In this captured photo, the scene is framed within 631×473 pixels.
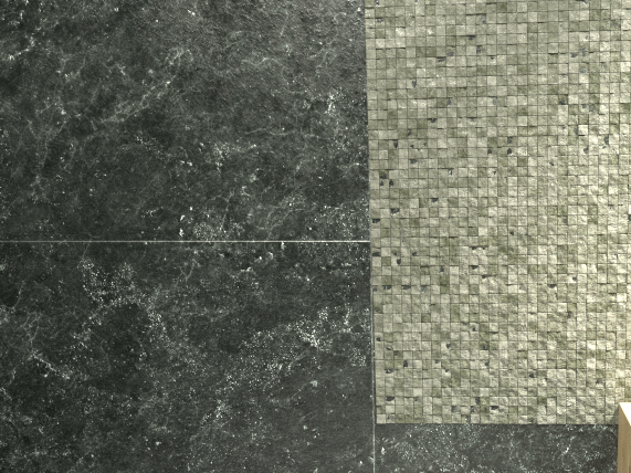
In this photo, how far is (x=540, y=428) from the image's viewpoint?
204 cm

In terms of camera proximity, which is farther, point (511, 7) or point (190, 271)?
point (190, 271)

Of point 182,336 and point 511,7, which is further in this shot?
point 182,336

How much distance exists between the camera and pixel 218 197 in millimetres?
2084

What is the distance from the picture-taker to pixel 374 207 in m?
2.03

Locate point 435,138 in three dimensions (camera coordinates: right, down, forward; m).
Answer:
(0.25, -0.20, 1.99)

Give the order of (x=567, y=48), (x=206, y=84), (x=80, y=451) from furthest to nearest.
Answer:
(x=80, y=451), (x=206, y=84), (x=567, y=48)

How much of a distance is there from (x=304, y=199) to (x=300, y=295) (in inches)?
8.2

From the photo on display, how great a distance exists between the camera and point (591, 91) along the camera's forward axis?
76.0 inches

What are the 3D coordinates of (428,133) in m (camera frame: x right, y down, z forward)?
(0.23, -0.21, 1.99)

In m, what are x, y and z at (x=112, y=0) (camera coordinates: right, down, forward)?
(-0.42, -0.49, 2.07)

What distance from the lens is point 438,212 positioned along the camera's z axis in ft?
6.60

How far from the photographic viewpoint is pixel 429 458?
2.08m

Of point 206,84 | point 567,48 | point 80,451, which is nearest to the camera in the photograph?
point 567,48

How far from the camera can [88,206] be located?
213 centimetres

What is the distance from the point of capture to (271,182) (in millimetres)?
2061

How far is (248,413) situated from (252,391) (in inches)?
2.1

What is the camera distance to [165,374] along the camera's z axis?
2.15 metres

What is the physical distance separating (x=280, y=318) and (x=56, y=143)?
0.61 m

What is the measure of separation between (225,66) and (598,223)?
0.84m

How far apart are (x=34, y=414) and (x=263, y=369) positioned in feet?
1.78

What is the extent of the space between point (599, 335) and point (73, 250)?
115cm
